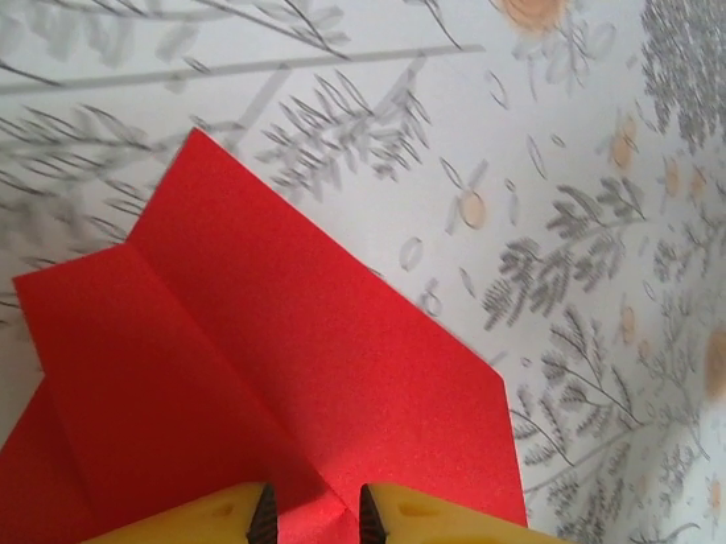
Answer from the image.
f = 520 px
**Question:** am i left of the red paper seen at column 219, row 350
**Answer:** no

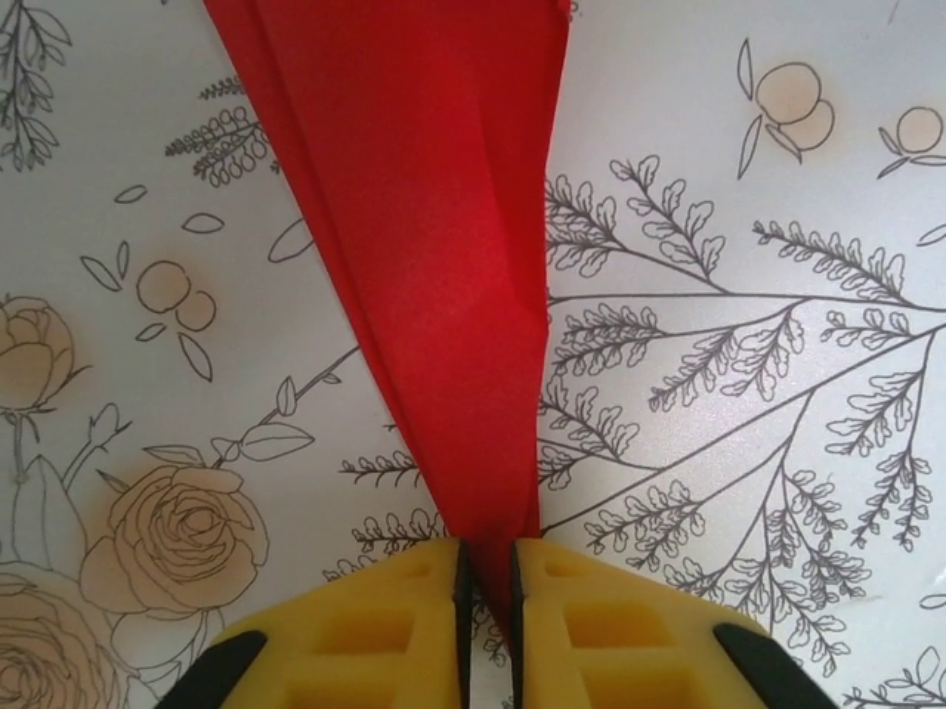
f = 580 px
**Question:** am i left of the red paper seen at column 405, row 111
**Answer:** no

